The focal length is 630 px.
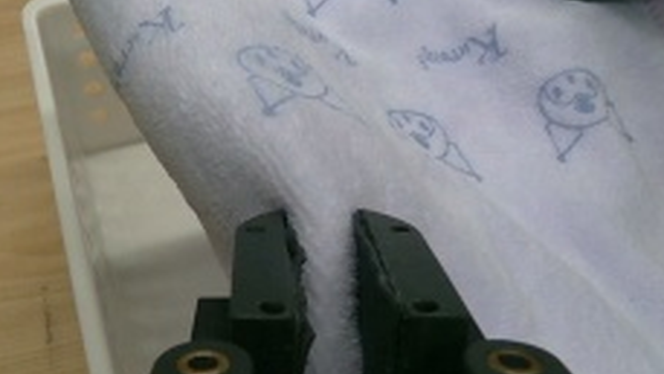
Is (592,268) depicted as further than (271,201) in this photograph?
Yes

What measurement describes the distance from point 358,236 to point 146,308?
0.570ft

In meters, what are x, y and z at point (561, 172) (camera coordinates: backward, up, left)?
(-0.183, 0.004, -0.062)

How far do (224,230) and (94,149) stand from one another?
0.715 feet

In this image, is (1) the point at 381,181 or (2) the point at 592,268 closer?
(1) the point at 381,181

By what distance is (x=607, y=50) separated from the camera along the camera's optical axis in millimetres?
198

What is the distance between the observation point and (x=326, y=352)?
0.095 meters

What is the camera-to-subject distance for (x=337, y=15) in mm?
182

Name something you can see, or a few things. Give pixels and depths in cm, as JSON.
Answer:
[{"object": "towel", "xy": [456, 100], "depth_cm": 18.2}]

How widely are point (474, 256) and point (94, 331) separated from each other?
0.308 feet

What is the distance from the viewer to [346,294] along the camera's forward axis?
0.101 m

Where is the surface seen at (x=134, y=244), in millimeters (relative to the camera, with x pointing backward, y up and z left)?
(-275, -26, 89)

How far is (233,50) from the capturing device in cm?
12.5

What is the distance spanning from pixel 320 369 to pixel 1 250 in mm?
225

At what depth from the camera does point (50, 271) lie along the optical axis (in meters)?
0.261

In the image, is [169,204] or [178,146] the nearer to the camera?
[178,146]

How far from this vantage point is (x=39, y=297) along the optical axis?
9.89 inches

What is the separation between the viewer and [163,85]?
11.6 centimetres
